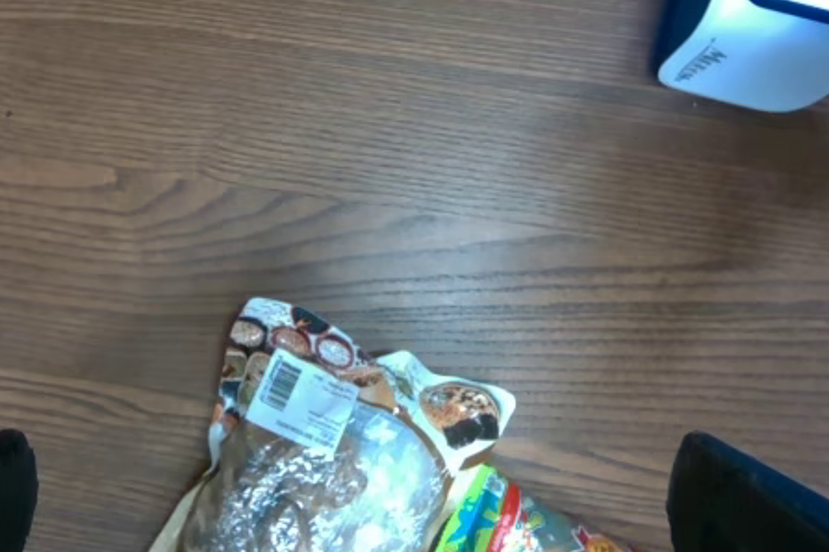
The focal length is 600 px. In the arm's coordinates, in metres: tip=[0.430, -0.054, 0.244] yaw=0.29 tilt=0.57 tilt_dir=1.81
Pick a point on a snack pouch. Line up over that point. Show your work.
Snack pouch: at (355, 436)
Going straight down, the gripper lands at: (329, 364)
Offset right in the image ≈ 0.013 m
Offset up in the image ≈ -0.034 m
Image right, in the arm's axes = (cos(yaw), sin(yaw)) = (cos(0.29), sin(0.29)) = (0.958, 0.286)
Image up, in the arm's axes = (-sin(yaw), cos(yaw)) = (-0.286, 0.958)
Move = offset right * image right + offset up * image up = 0.013 * (0.958, 0.286) + (-0.034) * (-0.286, 0.958) = (0.022, -0.029) m
Target = tip + move = (0.430, -0.054) + (0.022, -0.029) = (0.452, -0.083) m
Length of the move = sqrt(0.022^2 + (-0.029)^2) = 0.036 m
Lined up to begin with (within 0.02 m)? 0.036 >= 0.02, so no
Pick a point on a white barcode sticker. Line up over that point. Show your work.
White barcode sticker: at (301, 406)
Going straight down, the gripper lands at: (329, 364)
Offset right in the image ≈ -0.014 m
Offset up in the image ≈ -0.020 m
Image right, in the arm's axes = (cos(yaw), sin(yaw)) = (cos(0.29), sin(0.29)) = (0.958, 0.286)
Image up, in the arm's axes = (-sin(yaw), cos(yaw)) = (-0.286, 0.958)
Move = offset right * image right + offset up * image up = -0.014 * (0.958, 0.286) + (-0.020) * (-0.286, 0.958) = (-0.008, -0.023) m
Target = tip + move = (0.430, -0.054) + (-0.008, -0.023) = (0.422, -0.077) m
Length of the move = sqrt((-0.008)^2 + (-0.023)^2) = 0.024 m
Lined up to begin with (within 0.02 m)? 0.024 >= 0.02, so no
